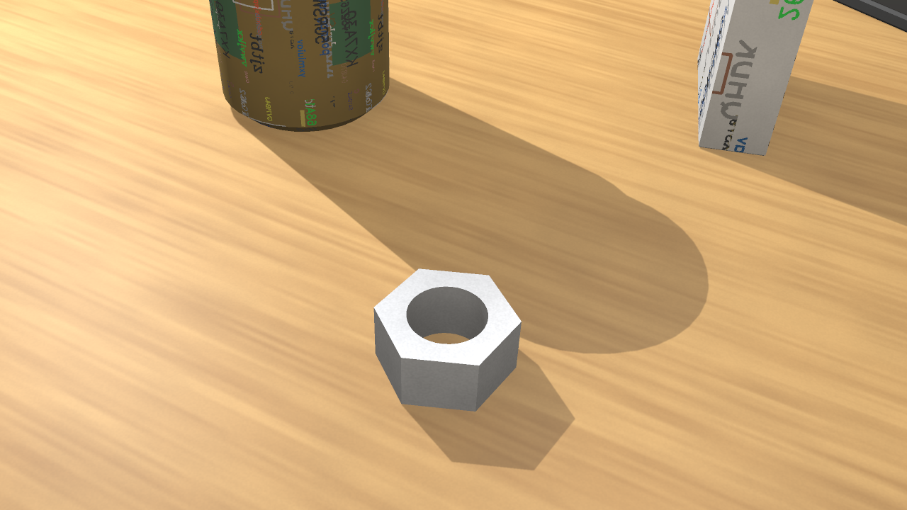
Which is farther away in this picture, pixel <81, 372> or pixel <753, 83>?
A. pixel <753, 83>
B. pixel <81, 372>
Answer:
A
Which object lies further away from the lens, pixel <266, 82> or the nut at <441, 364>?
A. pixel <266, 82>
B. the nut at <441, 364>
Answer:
A
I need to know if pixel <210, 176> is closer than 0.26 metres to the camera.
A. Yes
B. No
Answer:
B
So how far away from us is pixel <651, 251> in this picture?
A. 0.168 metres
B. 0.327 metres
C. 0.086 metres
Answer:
B
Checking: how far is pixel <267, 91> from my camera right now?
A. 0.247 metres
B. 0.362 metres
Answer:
B
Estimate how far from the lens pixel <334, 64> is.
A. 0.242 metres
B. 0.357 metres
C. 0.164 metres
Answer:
B
